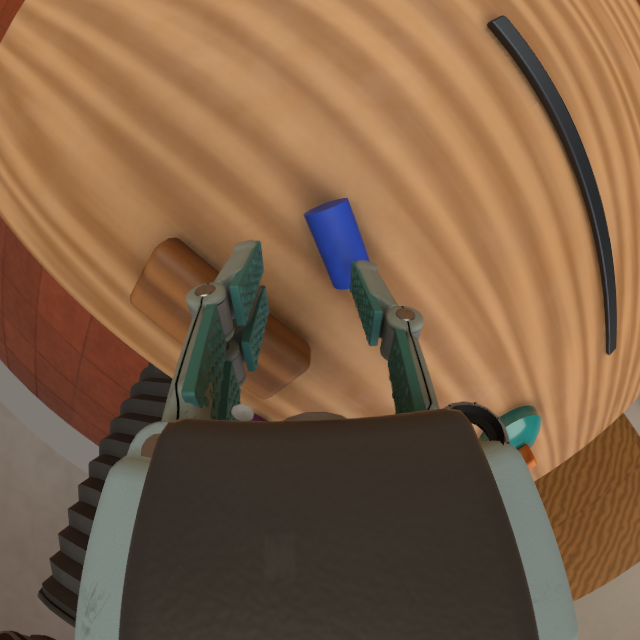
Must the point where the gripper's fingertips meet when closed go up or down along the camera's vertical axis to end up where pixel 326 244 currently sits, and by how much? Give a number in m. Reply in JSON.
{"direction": "up", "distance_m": 0.030}

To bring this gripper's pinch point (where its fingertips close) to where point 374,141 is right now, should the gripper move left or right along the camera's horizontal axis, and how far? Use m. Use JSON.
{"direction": "right", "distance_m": 0.039}

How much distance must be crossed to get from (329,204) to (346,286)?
51 millimetres

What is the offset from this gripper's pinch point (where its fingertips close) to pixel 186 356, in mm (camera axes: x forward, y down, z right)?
(-67, 22, -29)

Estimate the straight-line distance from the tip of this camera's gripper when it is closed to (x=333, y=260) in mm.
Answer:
36

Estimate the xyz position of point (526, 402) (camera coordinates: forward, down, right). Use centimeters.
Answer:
(27.9, 10.8, 27.1)

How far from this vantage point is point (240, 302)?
0.10 metres

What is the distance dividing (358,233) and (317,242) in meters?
0.03

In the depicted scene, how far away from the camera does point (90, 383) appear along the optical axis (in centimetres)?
139.2

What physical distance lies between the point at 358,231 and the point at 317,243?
0.083ft

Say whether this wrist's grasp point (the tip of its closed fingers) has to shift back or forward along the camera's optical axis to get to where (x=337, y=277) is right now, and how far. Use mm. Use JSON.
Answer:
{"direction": "forward", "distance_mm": 32}

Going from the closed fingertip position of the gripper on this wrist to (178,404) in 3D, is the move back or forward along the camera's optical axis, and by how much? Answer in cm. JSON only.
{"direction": "back", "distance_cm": 7.6}

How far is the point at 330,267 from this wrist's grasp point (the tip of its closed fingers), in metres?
0.04

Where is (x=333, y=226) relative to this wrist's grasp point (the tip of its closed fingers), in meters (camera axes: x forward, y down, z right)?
(0.013, -0.039, 0.013)

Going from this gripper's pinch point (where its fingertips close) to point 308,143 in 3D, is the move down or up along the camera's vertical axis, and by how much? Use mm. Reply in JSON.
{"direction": "up", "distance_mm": 94}

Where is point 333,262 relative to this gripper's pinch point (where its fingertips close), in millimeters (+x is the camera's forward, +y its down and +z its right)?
(27, -21, 14)

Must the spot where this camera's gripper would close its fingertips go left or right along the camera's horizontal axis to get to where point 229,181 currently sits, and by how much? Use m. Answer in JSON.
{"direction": "left", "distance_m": 0.052}

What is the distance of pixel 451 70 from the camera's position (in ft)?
0.36

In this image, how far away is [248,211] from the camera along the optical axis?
166 millimetres

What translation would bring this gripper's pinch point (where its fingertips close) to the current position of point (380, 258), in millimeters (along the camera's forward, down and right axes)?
(52, -30, 47)
